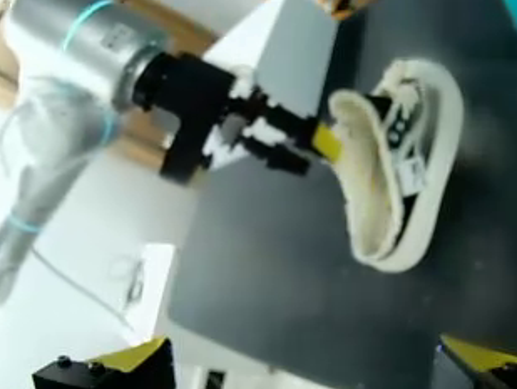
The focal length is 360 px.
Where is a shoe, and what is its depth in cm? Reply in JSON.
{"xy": [399, 133], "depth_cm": 33.3}
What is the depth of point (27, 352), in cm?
112.9
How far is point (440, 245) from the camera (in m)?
0.349
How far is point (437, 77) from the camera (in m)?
0.371
